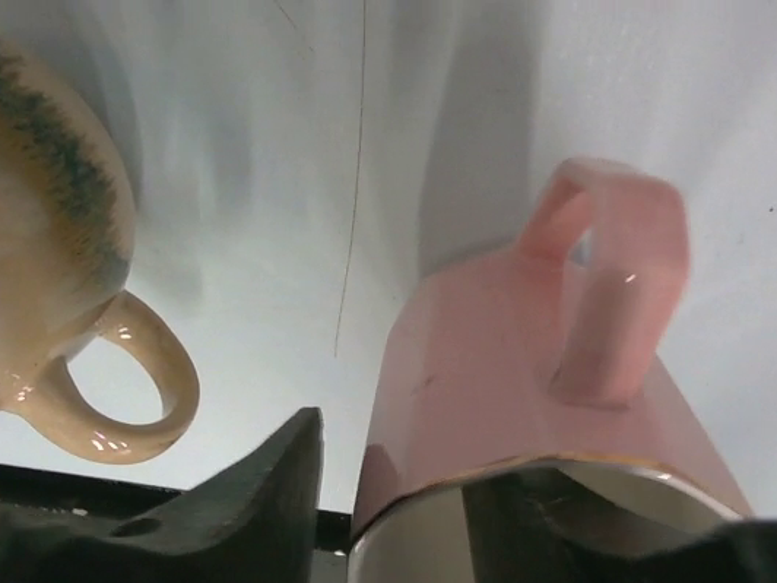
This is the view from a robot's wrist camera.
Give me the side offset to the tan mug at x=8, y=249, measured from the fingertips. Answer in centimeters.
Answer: It comes to 7.9 centimetres to the left.
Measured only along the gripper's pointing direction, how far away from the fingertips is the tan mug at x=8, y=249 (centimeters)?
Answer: 1.0 centimetres.
